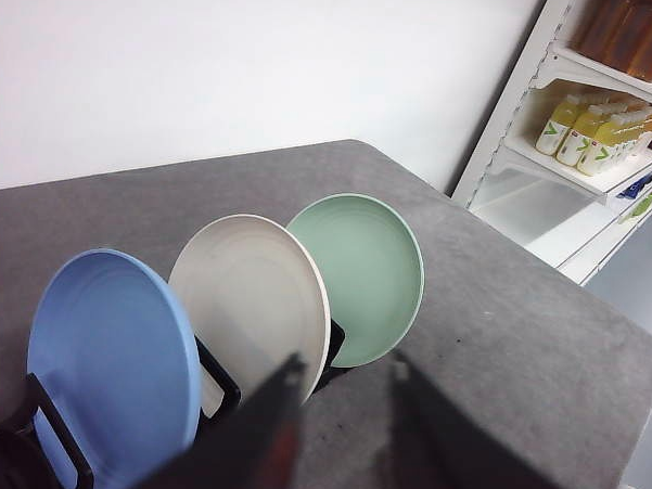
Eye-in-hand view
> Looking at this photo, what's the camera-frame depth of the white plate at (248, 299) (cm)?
49.7 cm
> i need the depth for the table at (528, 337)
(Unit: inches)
29.7 in
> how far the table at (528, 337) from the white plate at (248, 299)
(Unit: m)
0.476 m
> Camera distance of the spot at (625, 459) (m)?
0.603 m
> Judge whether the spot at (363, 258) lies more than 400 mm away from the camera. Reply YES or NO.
YES
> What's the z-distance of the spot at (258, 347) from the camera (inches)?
19.1 in
